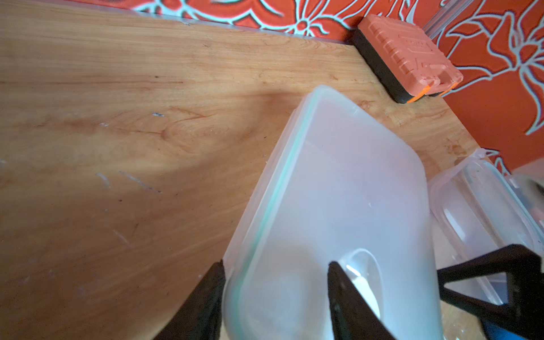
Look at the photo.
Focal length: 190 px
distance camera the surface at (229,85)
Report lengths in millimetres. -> 234 mm
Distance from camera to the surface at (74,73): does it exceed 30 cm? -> No
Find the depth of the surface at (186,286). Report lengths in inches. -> 5.4 in
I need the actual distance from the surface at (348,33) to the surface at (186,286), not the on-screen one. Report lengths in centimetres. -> 53.6 cm
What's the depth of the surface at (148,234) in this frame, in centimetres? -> 14.0 cm
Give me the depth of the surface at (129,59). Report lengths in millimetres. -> 195 mm
